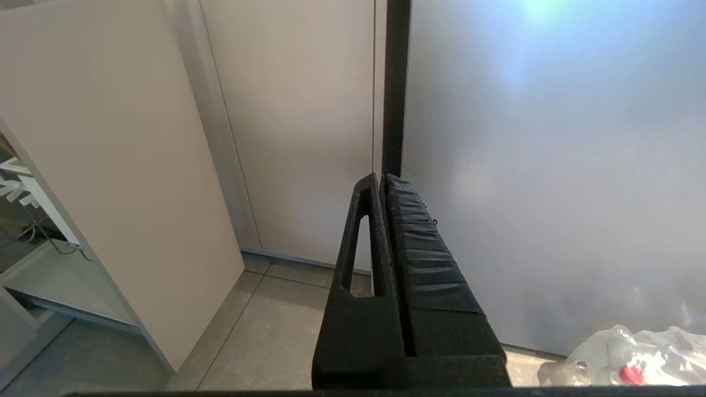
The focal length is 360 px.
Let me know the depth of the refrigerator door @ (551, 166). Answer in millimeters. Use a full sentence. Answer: The refrigerator door @ (551, 166) appears at a camera distance of 536 mm.
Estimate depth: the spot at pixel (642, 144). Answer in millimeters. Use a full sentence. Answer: The distance from the camera to the spot at pixel (642, 144) is 479 mm.
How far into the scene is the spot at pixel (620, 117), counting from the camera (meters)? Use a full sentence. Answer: Relative to the camera, the spot at pixel (620, 117) sits at a depth of 0.47 m.
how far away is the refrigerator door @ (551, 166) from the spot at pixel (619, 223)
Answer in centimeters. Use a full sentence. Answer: The straight-line distance between the spot at pixel (619, 223) and the refrigerator door @ (551, 166) is 15 cm.
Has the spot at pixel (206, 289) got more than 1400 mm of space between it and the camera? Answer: no
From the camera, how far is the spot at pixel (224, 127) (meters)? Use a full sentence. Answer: The spot at pixel (224, 127) has a depth from the camera of 0.76 m.
